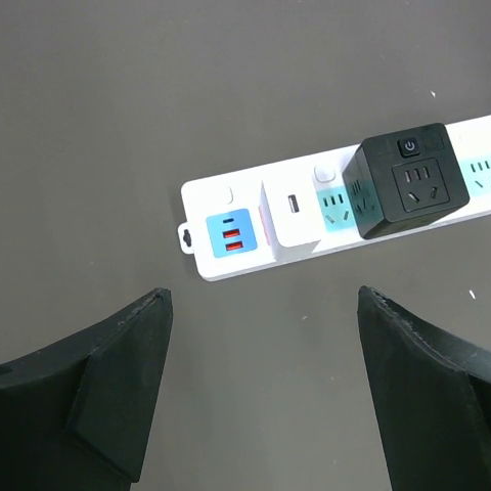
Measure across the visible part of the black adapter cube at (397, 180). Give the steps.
True span ≈ 7.7 cm
Endpoints: (348, 195), (457, 164)
Span in pixels = √((457 - 348)² + (195 - 164)²) = 113 px
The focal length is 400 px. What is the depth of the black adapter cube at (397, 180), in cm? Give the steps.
Depth = focal length · true span / span in pixels = 400 · 7.7 / 113 = 27.3 cm
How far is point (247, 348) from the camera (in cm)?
31.9
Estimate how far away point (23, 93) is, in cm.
36.3
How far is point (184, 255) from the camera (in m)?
0.333
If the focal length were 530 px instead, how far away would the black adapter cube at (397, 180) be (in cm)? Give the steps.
Depth = focal length · true span / span in pixels = 530 · 7.7 / 113 = 36.1 cm
